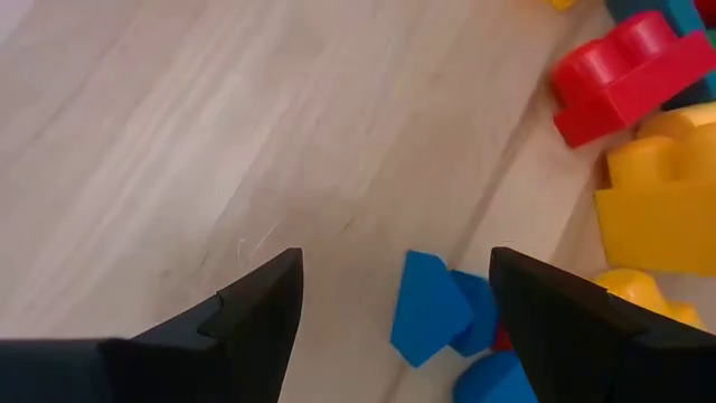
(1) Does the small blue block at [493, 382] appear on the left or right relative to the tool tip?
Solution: Right.
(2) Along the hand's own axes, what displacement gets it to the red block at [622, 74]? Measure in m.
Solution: Right 0.101 m, up 0.056 m, forward 0.067 m.
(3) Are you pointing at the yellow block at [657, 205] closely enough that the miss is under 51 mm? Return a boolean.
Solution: False
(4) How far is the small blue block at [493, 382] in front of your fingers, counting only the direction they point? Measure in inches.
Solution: Approx. 0.6 in.
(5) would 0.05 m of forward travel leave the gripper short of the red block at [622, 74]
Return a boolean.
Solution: True
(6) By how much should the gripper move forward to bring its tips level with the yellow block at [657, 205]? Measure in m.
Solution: Approx. 0.046 m.
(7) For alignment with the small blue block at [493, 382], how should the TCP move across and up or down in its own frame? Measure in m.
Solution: Right 0.043 m, down 0.060 m.
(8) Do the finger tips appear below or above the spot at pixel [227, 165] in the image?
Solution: Below.
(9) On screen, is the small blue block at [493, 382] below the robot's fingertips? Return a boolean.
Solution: True.
